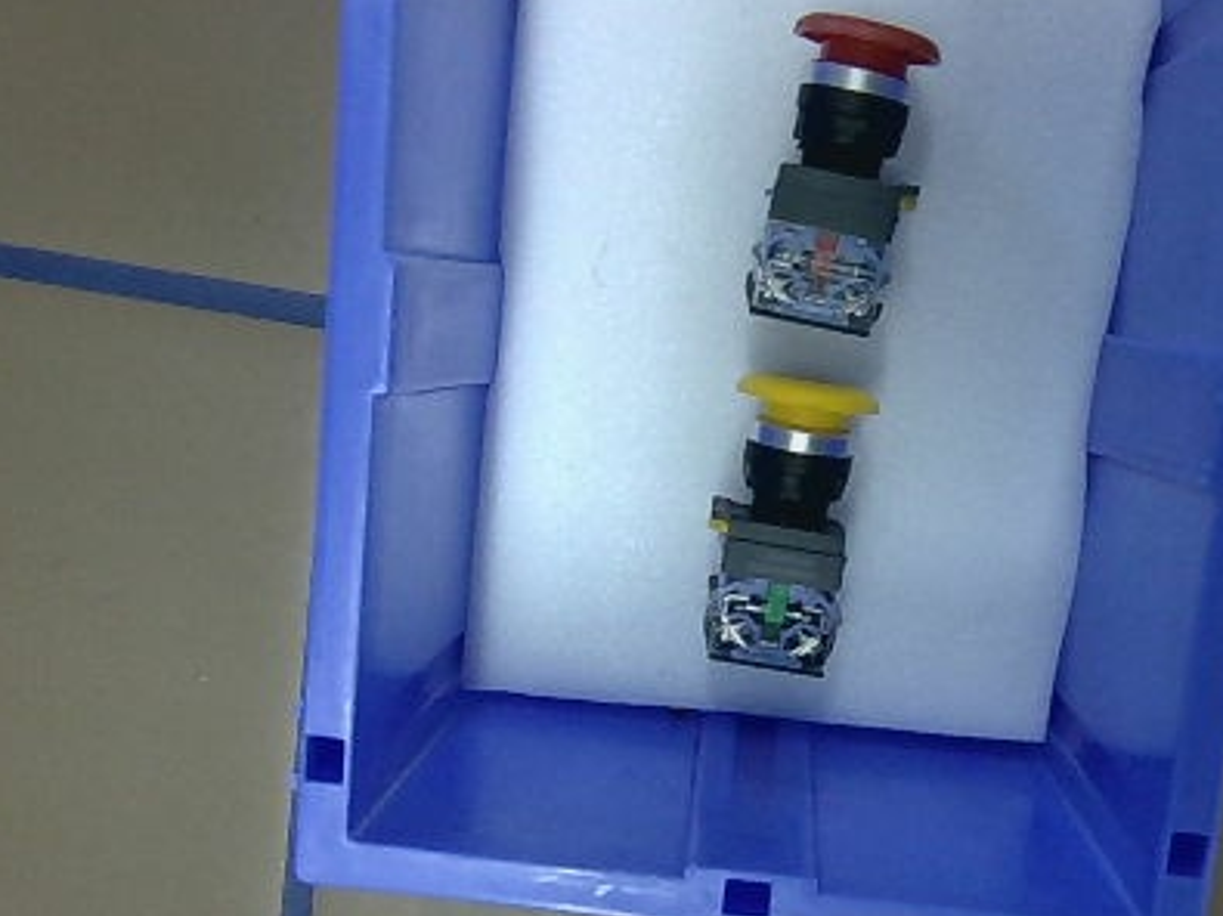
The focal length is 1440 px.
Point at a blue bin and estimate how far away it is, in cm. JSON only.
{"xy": [1060, 849], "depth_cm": 36.6}
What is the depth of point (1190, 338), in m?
0.338
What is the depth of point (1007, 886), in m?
0.346
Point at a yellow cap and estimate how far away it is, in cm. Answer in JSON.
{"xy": [800, 403], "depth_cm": 37.6}
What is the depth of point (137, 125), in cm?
39.6
